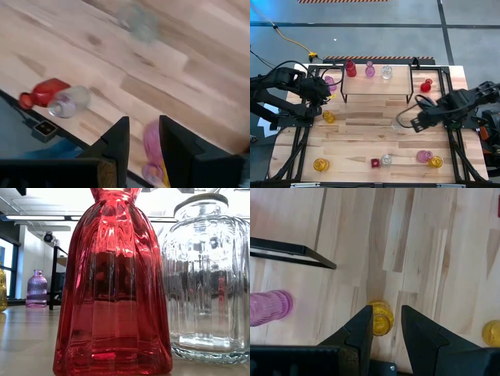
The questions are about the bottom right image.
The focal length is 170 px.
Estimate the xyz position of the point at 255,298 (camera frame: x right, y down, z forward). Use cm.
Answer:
(-20.9, 3.0, 29.2)

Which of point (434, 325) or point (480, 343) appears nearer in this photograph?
point (434, 325)

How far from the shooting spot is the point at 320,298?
1.254 feet

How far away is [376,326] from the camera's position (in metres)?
0.277

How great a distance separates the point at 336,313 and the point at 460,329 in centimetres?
28.4

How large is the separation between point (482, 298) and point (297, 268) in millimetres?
425

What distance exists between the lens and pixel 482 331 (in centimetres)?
38.0

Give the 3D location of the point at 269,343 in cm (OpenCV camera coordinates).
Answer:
(-24.2, 14.1, 38.1)

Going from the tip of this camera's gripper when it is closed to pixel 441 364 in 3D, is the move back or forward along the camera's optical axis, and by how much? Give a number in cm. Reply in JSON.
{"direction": "back", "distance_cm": 5.1}

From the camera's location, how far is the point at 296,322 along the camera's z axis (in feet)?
1.252

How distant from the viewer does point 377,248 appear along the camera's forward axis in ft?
1.258

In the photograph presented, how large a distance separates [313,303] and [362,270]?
13.4 centimetres

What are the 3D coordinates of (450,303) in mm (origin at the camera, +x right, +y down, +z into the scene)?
(171, 49, 382)

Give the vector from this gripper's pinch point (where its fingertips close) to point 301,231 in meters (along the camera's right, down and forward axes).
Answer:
(-0.113, -0.091, 0.127)

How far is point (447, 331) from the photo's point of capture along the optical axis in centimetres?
6.9

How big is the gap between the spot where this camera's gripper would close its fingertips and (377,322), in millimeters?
174

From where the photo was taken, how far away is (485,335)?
1.214ft

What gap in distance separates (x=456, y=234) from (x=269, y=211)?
365 mm

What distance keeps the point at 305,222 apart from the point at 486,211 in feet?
1.276

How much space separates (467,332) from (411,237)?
0.251m

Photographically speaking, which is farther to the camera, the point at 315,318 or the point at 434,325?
the point at 315,318

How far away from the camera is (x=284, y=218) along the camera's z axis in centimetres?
23.7

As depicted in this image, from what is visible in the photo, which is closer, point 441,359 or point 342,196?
point 441,359

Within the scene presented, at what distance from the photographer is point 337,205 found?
38.4 cm

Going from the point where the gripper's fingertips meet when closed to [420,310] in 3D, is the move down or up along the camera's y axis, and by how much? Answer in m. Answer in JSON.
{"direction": "down", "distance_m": 0.043}
